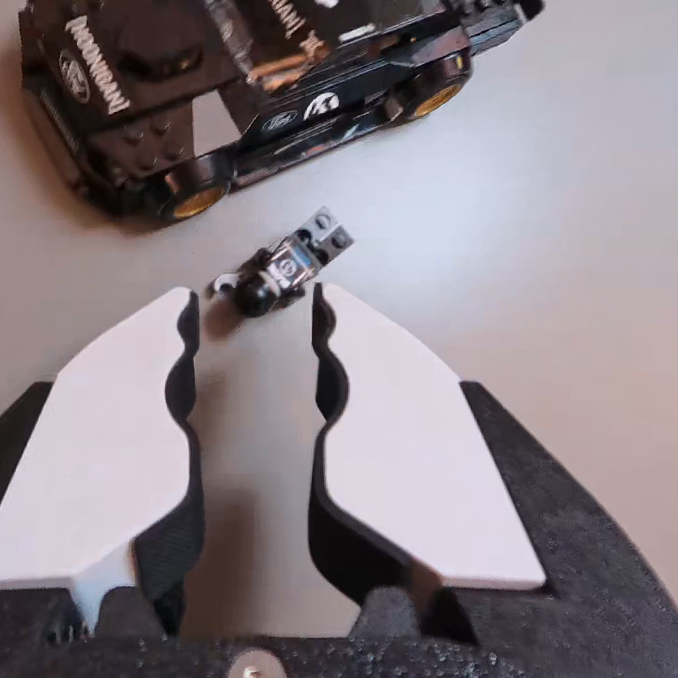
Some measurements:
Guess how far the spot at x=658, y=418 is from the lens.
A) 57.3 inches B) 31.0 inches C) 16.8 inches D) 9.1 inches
D
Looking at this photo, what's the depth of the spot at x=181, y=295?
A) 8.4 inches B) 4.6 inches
B
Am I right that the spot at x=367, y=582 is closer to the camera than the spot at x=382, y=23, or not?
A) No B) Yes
B
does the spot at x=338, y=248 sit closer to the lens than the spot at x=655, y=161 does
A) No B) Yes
B
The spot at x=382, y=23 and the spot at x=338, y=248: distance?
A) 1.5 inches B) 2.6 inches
B
